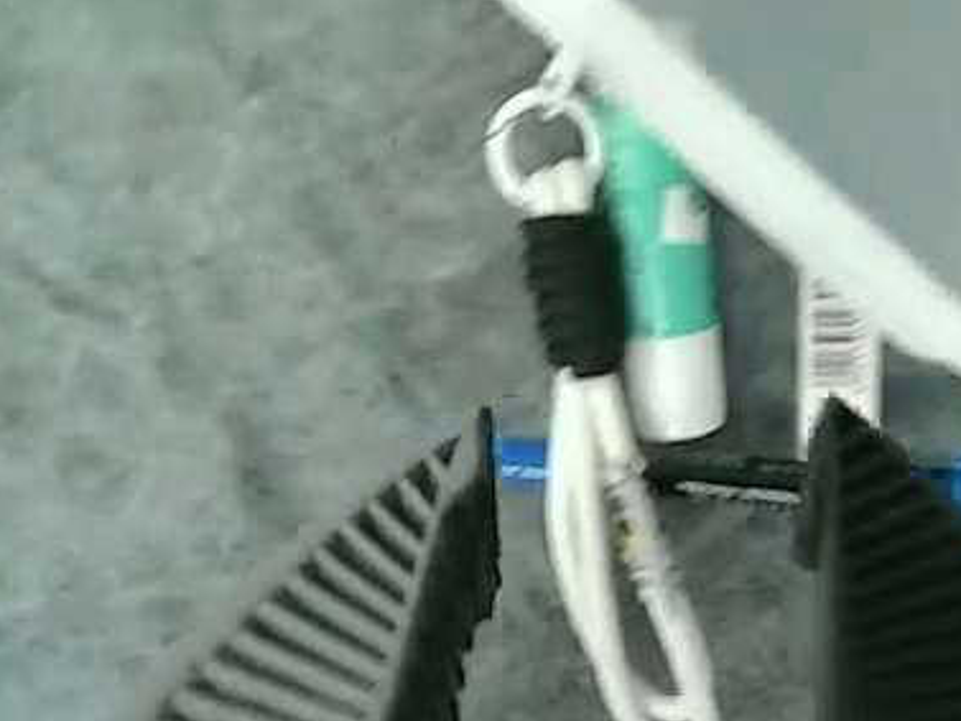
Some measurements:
longest dimension the green glue stick
Use millimetres. Leave out the unit. 62
What's the green glue stick's width? Use millimetres. Leave out the unit. 18
Estimate depth: the white strap. Use millimetres. Leave out the unit. 218
How far apart are the green glue stick at (661,289) and the white strap at (572,289) in real space, point to point? Use millimetres. Leave out the unit. 19
